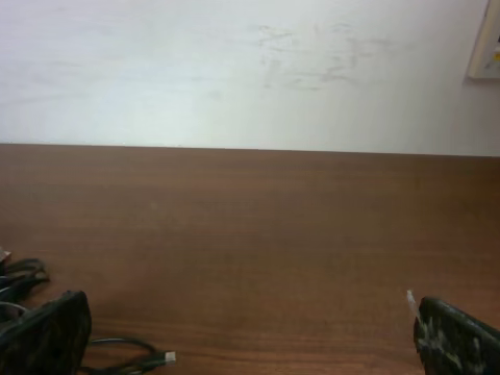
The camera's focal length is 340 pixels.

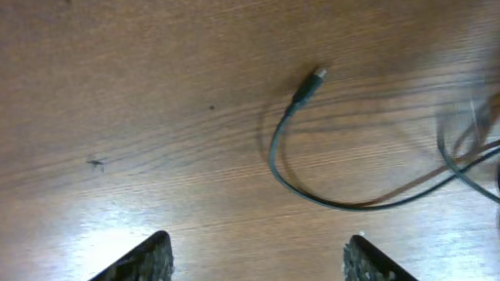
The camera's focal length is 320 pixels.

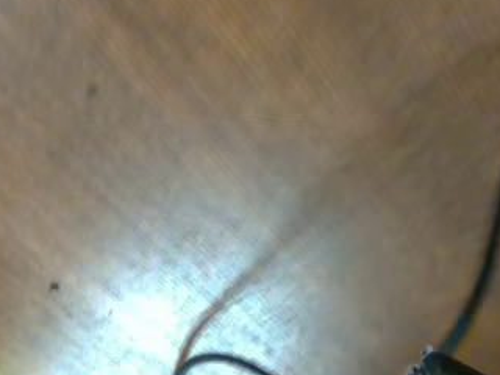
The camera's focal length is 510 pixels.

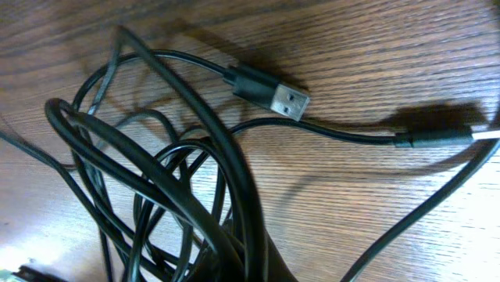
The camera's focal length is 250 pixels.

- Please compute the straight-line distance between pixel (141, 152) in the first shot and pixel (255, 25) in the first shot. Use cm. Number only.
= 29.3
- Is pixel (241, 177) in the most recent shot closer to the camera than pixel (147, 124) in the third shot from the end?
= Yes.
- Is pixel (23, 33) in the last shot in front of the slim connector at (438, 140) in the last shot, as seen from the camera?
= No.
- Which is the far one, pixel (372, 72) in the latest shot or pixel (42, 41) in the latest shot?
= pixel (42, 41) in the latest shot
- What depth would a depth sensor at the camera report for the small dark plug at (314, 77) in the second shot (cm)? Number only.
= 22.7
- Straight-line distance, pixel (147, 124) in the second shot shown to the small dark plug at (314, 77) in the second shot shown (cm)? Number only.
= 13.5
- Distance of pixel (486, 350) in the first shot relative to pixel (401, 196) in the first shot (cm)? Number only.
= 45.7
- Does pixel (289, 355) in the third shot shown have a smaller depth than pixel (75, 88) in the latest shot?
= No.
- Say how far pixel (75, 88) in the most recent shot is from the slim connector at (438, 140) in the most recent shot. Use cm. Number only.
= 19.8
